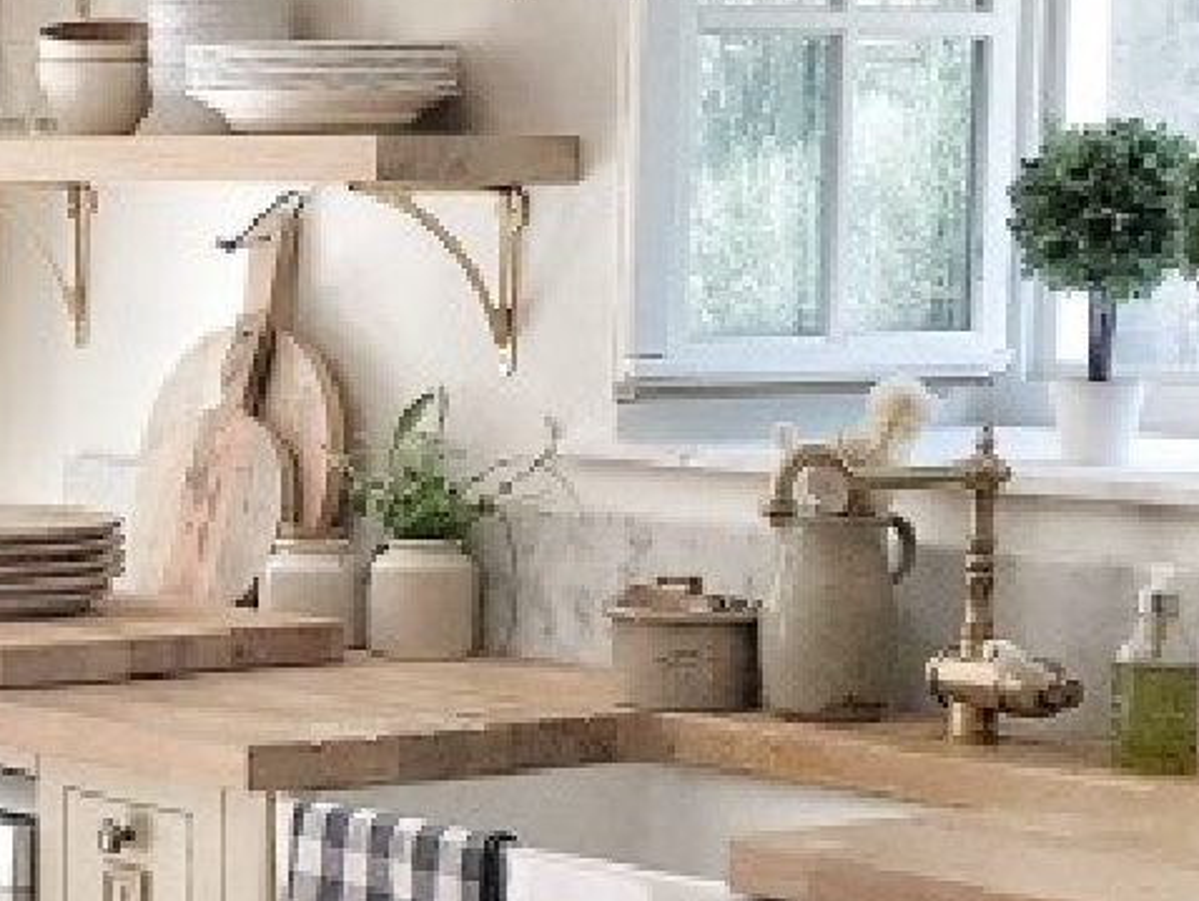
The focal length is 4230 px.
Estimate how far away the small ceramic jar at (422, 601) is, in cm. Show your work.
Edge pixels: (422, 539), (422, 661)
True size ≈ 13.4 cm
Size in pixels = 661 − 539 = 122 px
Distance = focal length × true size ÷ size in pixels = 4230 × 13.4 ÷ 122 = 464.6 cm
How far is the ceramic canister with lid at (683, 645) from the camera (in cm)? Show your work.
Edge pixels: (609, 645), (759, 645)
True size ≈ 15.0 cm
Size in pixels = 759 − 609 = 150 px
Distance = focal length × true size ÷ size in pixels = 4230 × 15.0 ÷ 150 = 423.0 cm
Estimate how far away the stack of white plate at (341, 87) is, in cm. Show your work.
Edge pixels: (186, 85), (463, 85)
True size ≈ 30.7 cm
Size in pixels = 463 − 186 = 277 px
Distance = focal length × true size ÷ size in pixels = 4230 × 30.7 ÷ 277 = 468.8 cm
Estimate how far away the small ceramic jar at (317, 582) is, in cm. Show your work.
Edge pixels: (345, 536), (346, 645)
True size ≈ 12.3 cm
Size in pixels = √((346 − 345)² + (645 − 536)²) = 109 px
Distance = focal length × true size ÷ size in pixels = 4230 × 12.3 ÷ 109 = 477.3 cm
